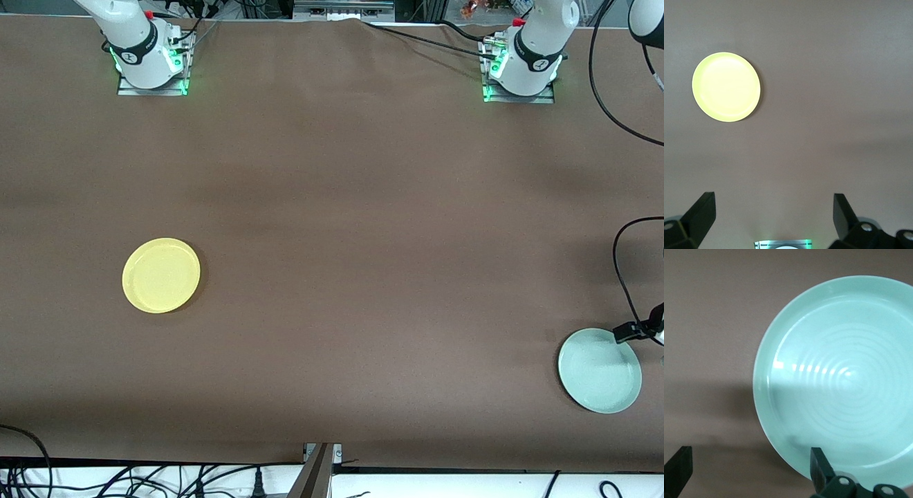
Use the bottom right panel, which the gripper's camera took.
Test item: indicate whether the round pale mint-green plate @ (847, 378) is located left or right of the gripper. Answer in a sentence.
To bring the tool in line with the round pale mint-green plate @ (847, 378), nudge it right.
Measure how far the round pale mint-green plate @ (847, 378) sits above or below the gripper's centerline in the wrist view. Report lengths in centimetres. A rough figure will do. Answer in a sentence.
In the eye-in-hand camera, the up/down gap between the gripper's aim and the round pale mint-green plate @ (847, 378) is 6 cm up.
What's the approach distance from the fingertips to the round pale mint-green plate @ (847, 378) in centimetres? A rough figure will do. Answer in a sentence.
The remaining forward travel before the fingers are even with the round pale mint-green plate @ (847, 378) is 3 cm.
